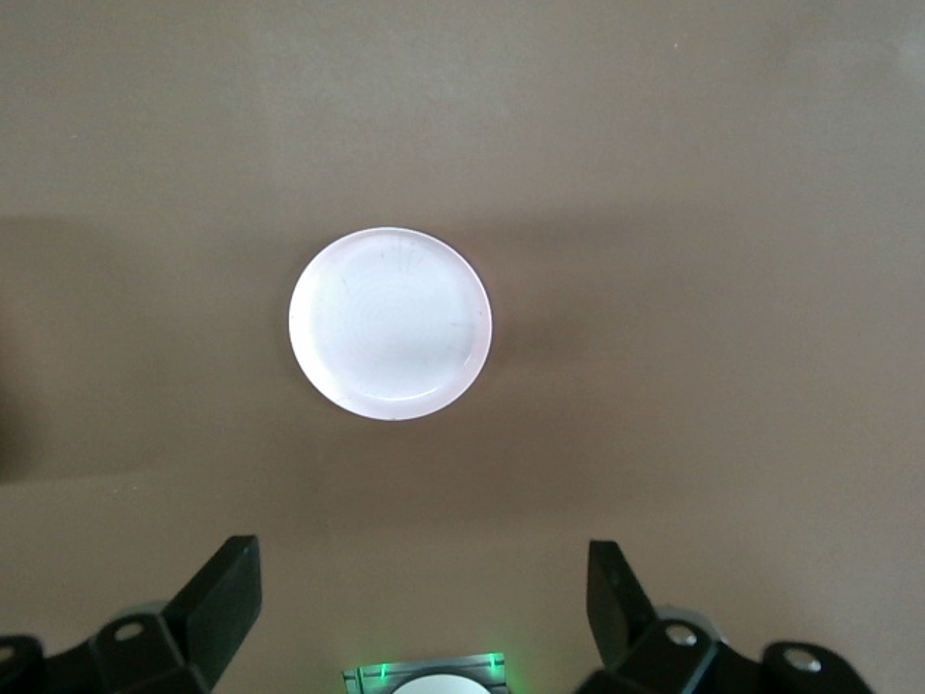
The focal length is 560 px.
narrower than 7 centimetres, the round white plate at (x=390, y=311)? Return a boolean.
false
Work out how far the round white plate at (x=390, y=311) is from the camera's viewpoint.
52.6 centimetres
